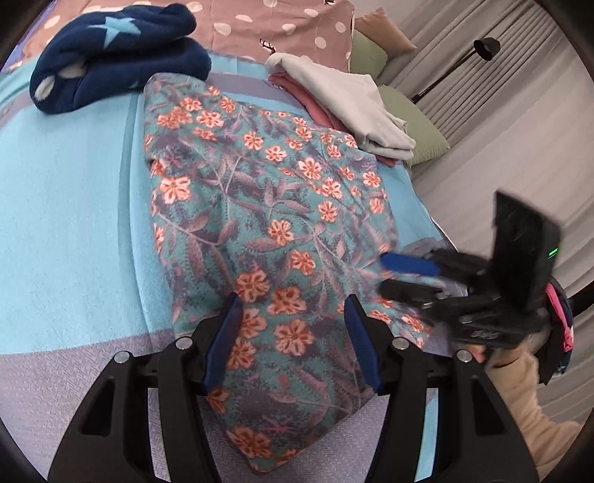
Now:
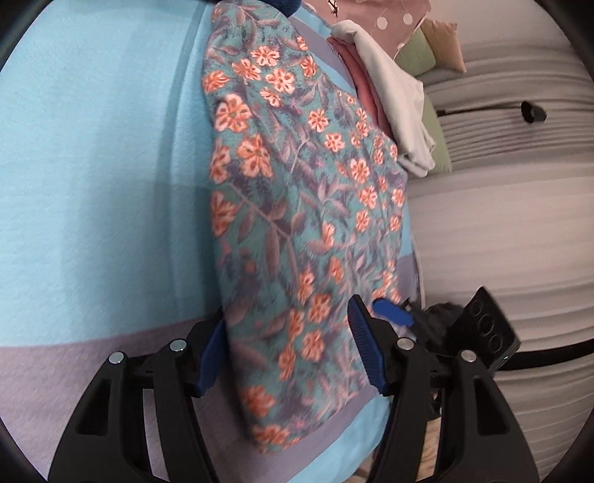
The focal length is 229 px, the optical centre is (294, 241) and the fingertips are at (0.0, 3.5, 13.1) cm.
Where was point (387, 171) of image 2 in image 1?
[349, 161]
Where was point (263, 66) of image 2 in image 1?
[192, 111]
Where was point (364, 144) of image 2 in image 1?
[311, 145]
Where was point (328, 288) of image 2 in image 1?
[290, 281]
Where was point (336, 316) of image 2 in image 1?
[321, 308]
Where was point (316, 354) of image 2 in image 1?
[299, 347]
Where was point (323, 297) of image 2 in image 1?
[288, 291]
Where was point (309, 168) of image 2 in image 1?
[250, 177]
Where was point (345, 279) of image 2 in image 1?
[321, 269]
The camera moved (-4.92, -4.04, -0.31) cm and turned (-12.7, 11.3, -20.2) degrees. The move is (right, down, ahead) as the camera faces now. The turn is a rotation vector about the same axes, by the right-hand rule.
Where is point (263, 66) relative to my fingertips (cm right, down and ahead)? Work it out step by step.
Same point in image 1: (192, 111)
Lens distortion: too large to triangulate
Estimated depth ≈ 12.0 cm
Right of the camera ≈ -2.1 cm
Down from the camera ≈ -11.9 cm
Offset = (right, down, depth) − fingertips = (-2.1, -11.9, 12.0) − (0.0, 3.5, 13.1) = (-2.1, -15.4, -1.1) cm
Would the fingertips close on that exact spot? no
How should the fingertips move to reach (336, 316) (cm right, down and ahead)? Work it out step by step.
Same point in image 1: (321, 308)
Lens distortion: small
Corrected for the turn = (321, 308) rotated by (12.7, -11.3, 20.2) degrees = (261, 254)
Parallax in x = 261 − 336 = -75 px
Pixels from centre = 261 − 294 = -33 px
Depth = (focal length × move right − pixels from centre × move ahead) / parallax = (229 × (-4.92) − (-33) × (-0.31)) / (-75) = (-1126.68 − 10.23) / (-75) = -1136.91 / (-75) = 15.2 cm
Right of the camera ≈ 2.9 cm
Down from the camera ≈ 5.2 cm
Offset = (right, down, depth) − fingertips = (2.9, 5.2, 15.2) − (0.0, 3.5, 13.1) = (2.9, 1.7, 2.1) cm
Would the fingertips close on that exact spot? no
